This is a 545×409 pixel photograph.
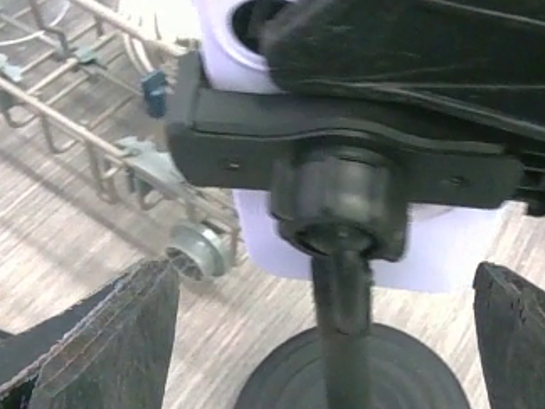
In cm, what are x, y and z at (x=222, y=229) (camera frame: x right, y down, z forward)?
(-2.3, 1.2, 32.4)

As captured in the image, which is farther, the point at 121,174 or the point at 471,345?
the point at 121,174

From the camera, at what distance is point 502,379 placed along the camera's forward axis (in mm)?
124

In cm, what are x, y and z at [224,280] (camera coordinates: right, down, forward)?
(-2.5, 4.0, 35.6)

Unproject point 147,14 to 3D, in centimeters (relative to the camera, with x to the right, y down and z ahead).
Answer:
(-5.5, -8.5, 30.0)

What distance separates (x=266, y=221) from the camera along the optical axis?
0.174 meters

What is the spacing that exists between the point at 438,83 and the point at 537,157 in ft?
0.097

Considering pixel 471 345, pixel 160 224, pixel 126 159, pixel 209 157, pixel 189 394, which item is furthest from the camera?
pixel 160 224

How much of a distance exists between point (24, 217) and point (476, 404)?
258mm

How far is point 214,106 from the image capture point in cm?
13.7

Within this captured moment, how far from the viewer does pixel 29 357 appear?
0.306 feet

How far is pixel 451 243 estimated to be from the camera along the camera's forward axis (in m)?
0.168

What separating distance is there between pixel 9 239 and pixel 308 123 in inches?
10.76

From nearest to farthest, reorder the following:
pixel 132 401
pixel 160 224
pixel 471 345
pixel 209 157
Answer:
pixel 132 401
pixel 209 157
pixel 471 345
pixel 160 224

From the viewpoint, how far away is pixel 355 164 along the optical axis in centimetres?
13.1

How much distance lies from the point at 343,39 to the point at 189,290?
0.826ft

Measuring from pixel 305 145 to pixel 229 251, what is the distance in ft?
0.671

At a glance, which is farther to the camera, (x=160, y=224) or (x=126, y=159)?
(x=160, y=224)

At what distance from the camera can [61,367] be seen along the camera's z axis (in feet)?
0.295

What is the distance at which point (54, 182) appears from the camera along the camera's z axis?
1.257ft

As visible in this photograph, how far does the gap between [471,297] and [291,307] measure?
0.102 m

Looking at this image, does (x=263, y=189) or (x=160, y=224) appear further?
(x=160, y=224)

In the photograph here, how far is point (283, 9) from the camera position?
123mm
